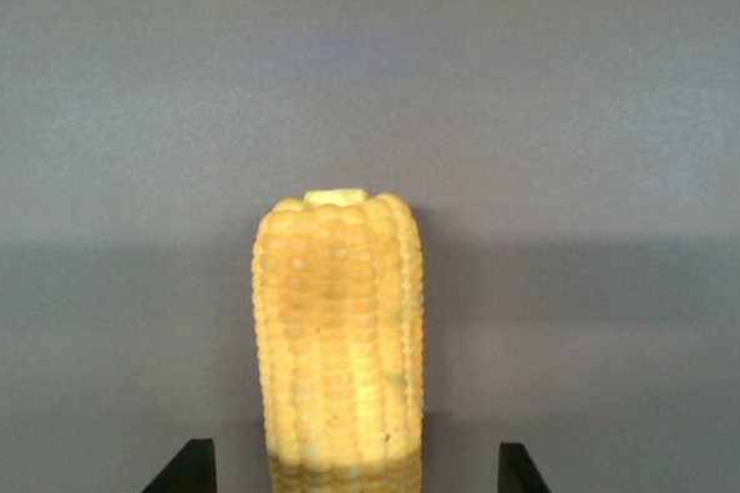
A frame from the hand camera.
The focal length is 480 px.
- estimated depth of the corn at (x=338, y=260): 12.5 cm
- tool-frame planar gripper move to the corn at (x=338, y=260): left: 0.4 cm, then up: 6.8 cm
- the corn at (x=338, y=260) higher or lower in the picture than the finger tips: higher
